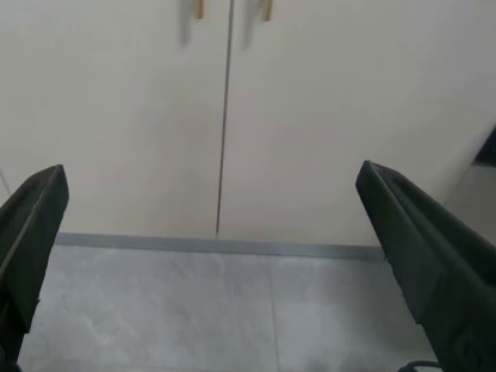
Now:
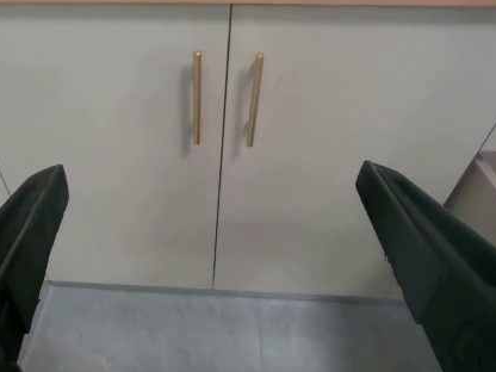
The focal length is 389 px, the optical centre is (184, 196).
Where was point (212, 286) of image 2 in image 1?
[216, 236]
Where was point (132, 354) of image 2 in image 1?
[123, 316]
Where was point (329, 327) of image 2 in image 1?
[351, 286]
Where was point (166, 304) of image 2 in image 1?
[162, 262]
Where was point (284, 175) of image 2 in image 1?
[305, 75]
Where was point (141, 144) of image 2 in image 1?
[129, 31]
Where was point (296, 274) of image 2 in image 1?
[314, 219]
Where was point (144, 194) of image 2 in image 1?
[135, 106]
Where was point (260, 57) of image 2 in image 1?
out of view
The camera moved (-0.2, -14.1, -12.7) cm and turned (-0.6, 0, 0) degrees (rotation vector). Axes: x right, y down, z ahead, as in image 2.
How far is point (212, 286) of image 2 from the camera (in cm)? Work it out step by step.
In image 1: (216, 236)
Lens distortion: small
Without the rotation = (216, 236) rotated by (0.6, 0, 0) degrees = (216, 232)
Parallax in y = 232 - 286 = -54 px
Pixels from centre = 232 - 196 = 36 px
Depth = (focal length * move down - pixels from centre * move ahead) / parallax = (389 * (-14.1) - 36 * (-12.7)) / (-54) = (-5484.9 - (-457.2)) / (-54) = -5027.7 / (-54) = 93.1 cm
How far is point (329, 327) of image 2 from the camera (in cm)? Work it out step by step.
In image 1: (351, 286)
Lens distortion: small
Without the rotation = (351, 286) rotated by (0.6, 0, 0) degrees = (351, 282)
Parallax in y = 282 - 327 = -45 px
Pixels from centre = 282 - 196 = 86 px
Depth = (focal length * move down - pixels from centre * move ahead) / parallax = (389 * (-14.1) - 86 * (-12.7)) / (-45) = (-5484.9 - (-1092.2)) / (-45) = -4392.7 / (-45) = 97.6 cm
